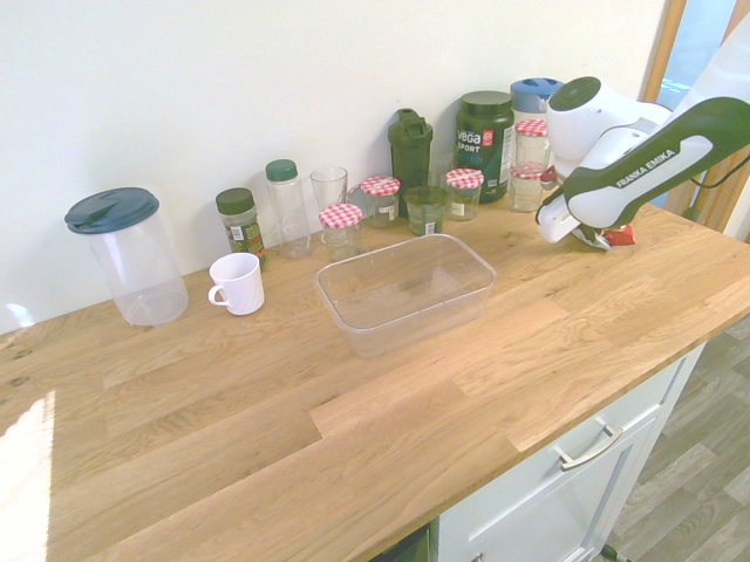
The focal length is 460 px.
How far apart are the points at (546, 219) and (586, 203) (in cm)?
16.9
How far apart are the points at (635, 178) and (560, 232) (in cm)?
26.9
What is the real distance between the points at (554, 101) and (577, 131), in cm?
5.3
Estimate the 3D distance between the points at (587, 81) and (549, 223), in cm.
22.0
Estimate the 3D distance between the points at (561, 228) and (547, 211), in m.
0.049
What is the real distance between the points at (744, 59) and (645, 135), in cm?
18.0
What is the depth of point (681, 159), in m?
0.469
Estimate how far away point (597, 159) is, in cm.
58.8
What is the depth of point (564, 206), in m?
0.747
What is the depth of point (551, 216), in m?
0.749
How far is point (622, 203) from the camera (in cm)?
55.6
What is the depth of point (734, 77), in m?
0.406
